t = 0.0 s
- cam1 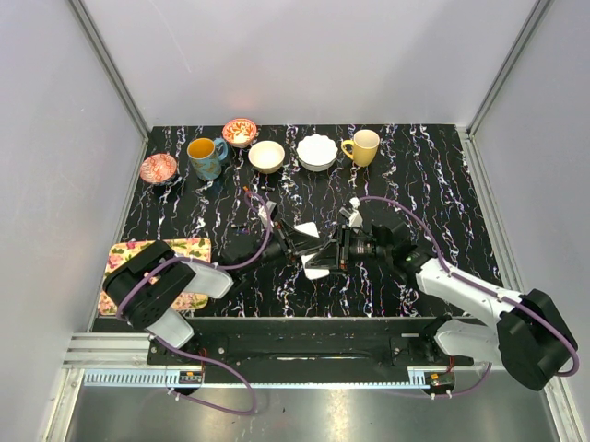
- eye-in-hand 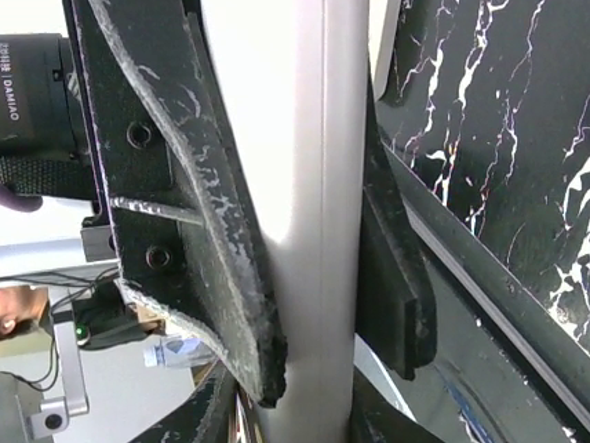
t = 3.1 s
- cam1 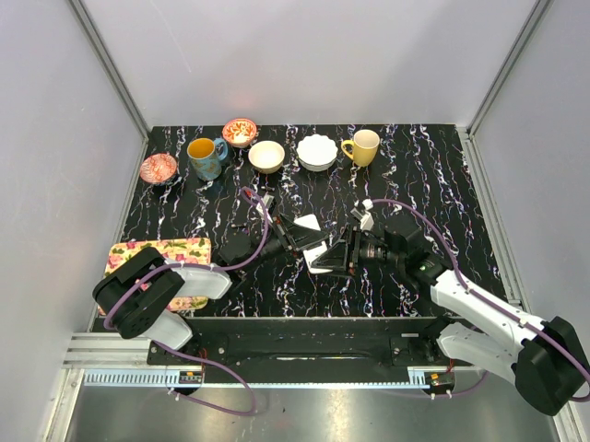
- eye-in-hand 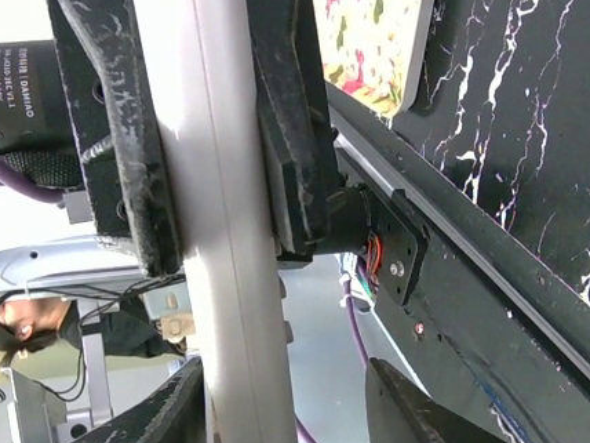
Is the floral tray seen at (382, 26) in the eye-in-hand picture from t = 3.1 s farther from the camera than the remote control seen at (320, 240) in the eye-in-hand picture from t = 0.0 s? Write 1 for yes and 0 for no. 1
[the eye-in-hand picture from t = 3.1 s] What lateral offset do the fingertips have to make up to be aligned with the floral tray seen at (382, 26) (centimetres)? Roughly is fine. right: 8 centimetres
